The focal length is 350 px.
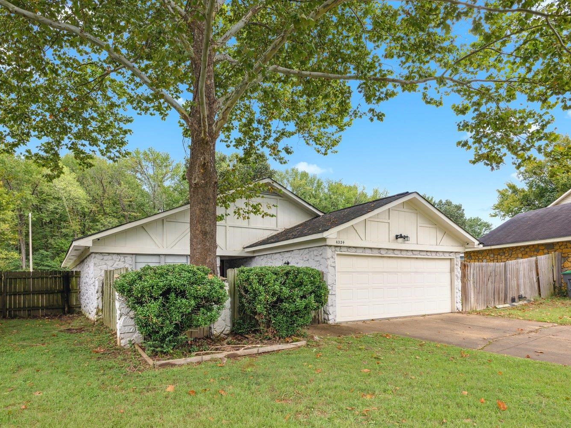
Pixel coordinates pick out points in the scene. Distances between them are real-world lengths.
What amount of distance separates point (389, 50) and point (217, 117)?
492 cm

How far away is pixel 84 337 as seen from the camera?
791cm

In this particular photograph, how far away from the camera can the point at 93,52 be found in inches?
369

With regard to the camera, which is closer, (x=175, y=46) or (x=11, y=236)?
(x=175, y=46)

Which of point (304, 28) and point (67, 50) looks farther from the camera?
point (67, 50)

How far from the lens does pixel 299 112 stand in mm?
11690

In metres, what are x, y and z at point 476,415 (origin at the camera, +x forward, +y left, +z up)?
(3.57, -1.95, -2.06)

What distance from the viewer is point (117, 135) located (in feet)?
38.6

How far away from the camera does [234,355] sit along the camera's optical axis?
5.99 m

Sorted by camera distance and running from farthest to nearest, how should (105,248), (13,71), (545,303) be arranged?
(545,303) > (105,248) > (13,71)

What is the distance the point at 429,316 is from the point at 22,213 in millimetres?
34858

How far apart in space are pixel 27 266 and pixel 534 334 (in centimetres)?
3710

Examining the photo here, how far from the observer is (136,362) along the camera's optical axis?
5.55 m

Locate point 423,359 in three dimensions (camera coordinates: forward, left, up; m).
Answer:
(5.69, -2.25, -2.37)

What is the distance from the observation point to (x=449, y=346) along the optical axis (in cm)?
673

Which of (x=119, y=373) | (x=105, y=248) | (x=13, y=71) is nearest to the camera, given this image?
(x=119, y=373)

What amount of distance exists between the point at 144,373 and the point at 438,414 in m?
3.87

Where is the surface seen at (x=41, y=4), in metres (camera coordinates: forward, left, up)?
(6.67, 4.74, 4.07)

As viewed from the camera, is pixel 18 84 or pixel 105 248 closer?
pixel 18 84

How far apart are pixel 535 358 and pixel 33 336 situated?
1042 centimetres

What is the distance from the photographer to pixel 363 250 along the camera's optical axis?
1035 centimetres

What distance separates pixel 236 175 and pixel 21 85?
20.2 ft

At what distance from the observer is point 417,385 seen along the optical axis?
4.41 metres
